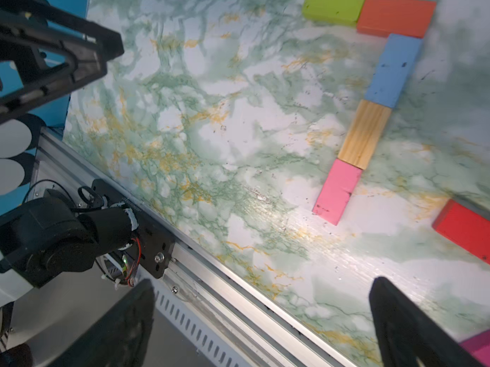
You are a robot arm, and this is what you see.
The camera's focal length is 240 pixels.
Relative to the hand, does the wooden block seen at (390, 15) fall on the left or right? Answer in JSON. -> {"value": "right"}
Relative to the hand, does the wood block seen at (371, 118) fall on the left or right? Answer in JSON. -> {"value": "right"}
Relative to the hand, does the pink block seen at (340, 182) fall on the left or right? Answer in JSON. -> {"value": "right"}
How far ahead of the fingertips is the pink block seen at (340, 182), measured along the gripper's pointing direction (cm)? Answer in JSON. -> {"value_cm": 14.5}
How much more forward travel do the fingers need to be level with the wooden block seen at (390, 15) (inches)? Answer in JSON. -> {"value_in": 7.6}
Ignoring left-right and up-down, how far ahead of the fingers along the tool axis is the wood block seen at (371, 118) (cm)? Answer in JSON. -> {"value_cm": 16.1}
